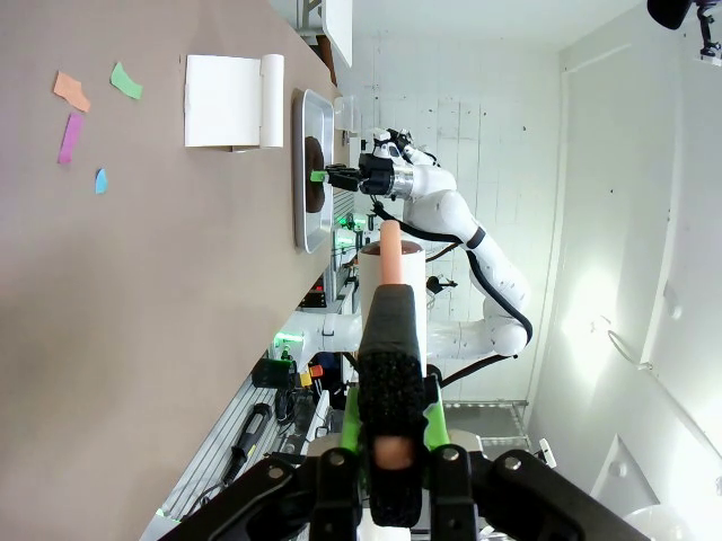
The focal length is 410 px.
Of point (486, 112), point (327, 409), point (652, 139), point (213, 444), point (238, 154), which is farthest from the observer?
point (486, 112)

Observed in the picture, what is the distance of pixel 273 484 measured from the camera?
0.290 feet

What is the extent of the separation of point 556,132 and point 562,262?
128.9 cm

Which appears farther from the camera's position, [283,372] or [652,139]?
[652,139]

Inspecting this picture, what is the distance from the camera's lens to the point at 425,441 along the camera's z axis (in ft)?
0.346

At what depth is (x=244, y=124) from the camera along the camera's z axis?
1.372 feet

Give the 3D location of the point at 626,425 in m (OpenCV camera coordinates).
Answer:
(1.820, 1.021, 2.267)

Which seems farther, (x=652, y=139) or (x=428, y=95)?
(x=428, y=95)

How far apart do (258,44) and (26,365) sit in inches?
22.17

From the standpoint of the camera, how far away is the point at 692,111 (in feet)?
5.379

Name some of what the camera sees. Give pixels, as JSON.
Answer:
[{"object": "black-handled roller", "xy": [393, 338]}]

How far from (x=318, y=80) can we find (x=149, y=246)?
82.1 centimetres

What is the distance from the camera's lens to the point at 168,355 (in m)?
0.378

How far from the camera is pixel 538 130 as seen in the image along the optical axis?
359.8 centimetres

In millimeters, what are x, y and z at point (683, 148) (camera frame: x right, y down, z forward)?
(1884, -753, 1783)

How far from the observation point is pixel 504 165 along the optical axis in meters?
3.757

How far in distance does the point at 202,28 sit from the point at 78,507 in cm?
48.9

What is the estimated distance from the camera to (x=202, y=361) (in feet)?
1.479
